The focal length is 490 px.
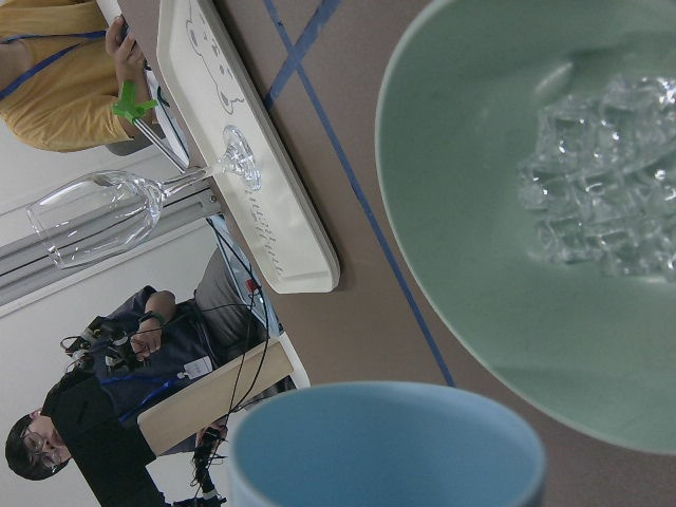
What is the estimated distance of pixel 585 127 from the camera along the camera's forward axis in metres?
0.163

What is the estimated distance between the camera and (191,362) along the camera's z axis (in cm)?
158.3

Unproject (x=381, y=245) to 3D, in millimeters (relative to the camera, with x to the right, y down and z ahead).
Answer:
(30, -7, 340)

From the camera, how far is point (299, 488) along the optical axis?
0.540 feet

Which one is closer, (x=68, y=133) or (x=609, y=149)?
(x=609, y=149)

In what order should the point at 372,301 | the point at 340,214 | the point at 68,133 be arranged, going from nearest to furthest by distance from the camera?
the point at 340,214
the point at 372,301
the point at 68,133

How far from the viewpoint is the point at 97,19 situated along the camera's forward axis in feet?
4.482

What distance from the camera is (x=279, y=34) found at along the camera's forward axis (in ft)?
1.062

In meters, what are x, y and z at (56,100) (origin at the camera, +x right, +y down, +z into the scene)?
(-0.784, -0.432, 1.361)

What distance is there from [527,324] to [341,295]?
27.1 cm

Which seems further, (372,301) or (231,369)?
(231,369)

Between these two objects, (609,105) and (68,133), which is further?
(68,133)

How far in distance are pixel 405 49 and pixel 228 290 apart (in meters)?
1.382

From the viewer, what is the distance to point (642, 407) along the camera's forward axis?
0.476 feet

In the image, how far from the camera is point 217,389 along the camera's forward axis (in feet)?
4.108

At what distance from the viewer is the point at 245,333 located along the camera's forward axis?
1.577 m

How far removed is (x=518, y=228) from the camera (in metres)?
0.195

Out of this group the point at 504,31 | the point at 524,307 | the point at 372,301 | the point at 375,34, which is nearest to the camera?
the point at 504,31

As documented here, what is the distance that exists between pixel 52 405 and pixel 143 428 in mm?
208

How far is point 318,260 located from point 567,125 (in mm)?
305

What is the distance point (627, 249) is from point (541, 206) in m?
0.034

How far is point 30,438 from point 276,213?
57.71 inches

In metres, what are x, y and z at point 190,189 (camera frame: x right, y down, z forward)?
(-0.199, -0.090, 0.662)
